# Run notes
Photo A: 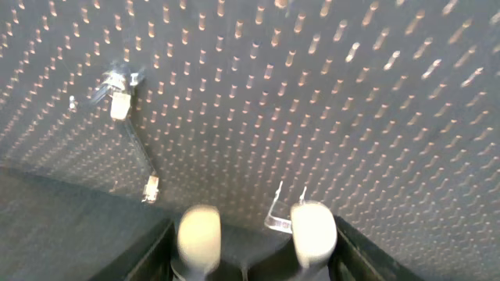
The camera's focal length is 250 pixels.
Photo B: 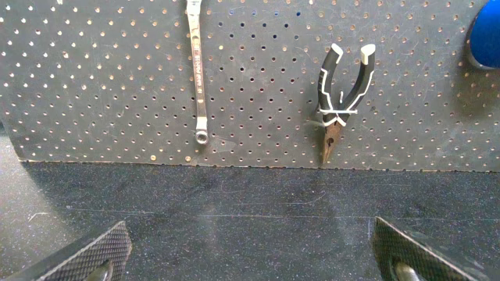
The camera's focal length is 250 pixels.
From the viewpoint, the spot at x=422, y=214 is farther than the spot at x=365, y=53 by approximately 4.3 centimetres.
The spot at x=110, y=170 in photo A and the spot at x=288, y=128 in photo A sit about 26.1 centimetres from each other.
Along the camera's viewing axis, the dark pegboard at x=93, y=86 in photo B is 33.2 centimetres out.
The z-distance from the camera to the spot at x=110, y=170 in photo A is 34.6 centimetres.
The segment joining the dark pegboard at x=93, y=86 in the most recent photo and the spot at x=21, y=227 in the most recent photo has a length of 18.3 centimetres.
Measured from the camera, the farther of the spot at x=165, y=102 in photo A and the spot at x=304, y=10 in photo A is the spot at x=165, y=102 in photo A.
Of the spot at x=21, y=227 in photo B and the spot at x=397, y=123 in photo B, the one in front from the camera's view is the spot at x=21, y=227 in photo B.
